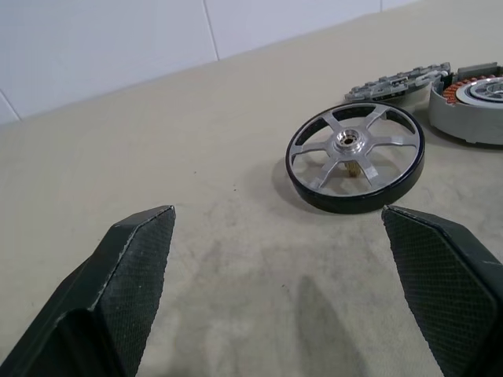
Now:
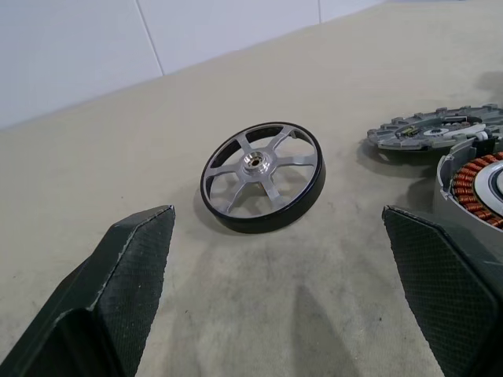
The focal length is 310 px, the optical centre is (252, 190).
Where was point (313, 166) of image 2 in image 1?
[415, 147]
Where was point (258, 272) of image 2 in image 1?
[355, 252]
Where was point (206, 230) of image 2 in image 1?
[290, 208]
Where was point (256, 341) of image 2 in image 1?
[365, 321]
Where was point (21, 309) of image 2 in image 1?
hidden
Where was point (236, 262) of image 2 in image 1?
[330, 241]
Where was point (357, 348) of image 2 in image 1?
hidden
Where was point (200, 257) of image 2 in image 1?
[288, 233]
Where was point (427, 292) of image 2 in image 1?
on the gripper
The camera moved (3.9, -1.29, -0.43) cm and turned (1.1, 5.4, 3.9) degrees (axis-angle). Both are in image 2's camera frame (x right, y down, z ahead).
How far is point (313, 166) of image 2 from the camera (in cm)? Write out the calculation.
Same point in image 1: (415, 147)
Lens distortion: small
Without the rotation = (415, 147) rotated by (-1.1, -5.4, -3.9) degrees = (376, 145)
Disparity in x = 376 − 313 = 63 px
Pixels from centre = 376 − 252 = 124 px
Depth = (focal length × move right − pixels from centre × move ahead) ÷ disparity = (310 × 3.9 − 124 × (-0.43)) ÷ 63 = (1209 − (-53.32)) ÷ 63 = 1262.32 ÷ 63 = 20.0 cm
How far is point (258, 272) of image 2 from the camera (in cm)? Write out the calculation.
Same point in image 1: (355, 252)
Lens distortion: small
Without the rotation = (355, 252) rotated by (-1.1, -5.4, -3.9) degrees = (328, 250)
Disparity in x = 328 − 258 = 70 px
Pixels from centre = 328 − 252 = 76 px
Depth = (focal length × move right − pixels from centre × move ahead) ÷ disparity = (310 × 3.9 − 76 × (-0.43)) ÷ 70 = (1209 − (-32.68)) ÷ 70 = 1241.68 ÷ 70 = 17.7 cm
